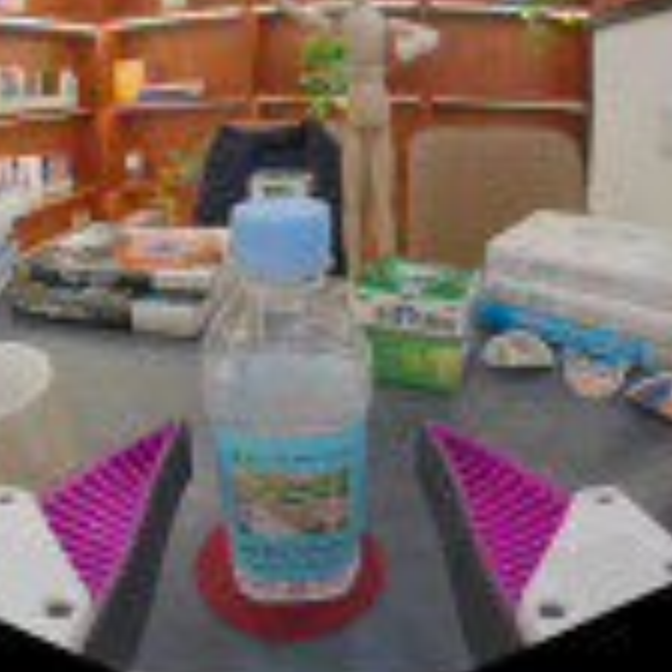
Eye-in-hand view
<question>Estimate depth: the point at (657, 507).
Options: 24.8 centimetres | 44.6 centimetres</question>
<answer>24.8 centimetres</answer>
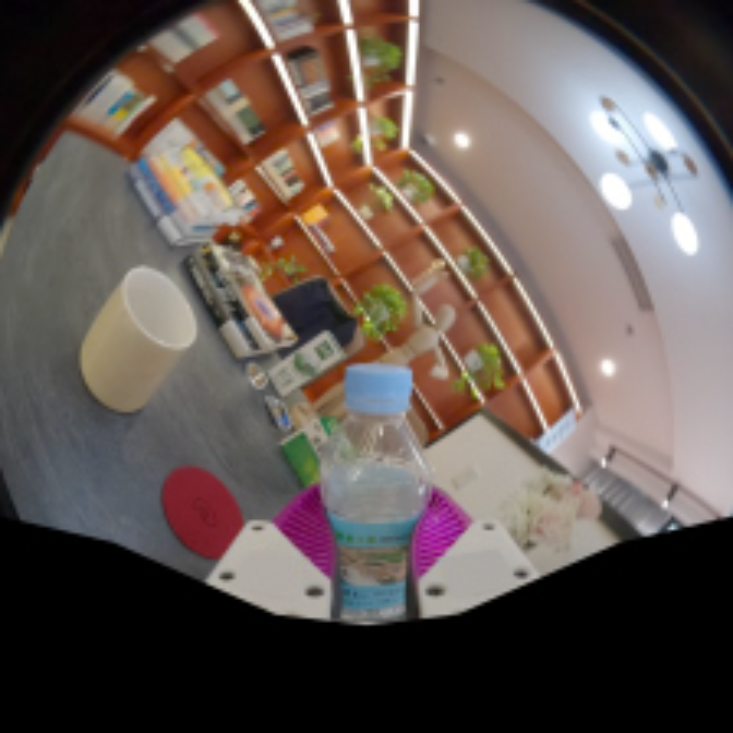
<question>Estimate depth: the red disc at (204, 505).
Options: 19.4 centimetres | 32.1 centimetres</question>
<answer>19.4 centimetres</answer>
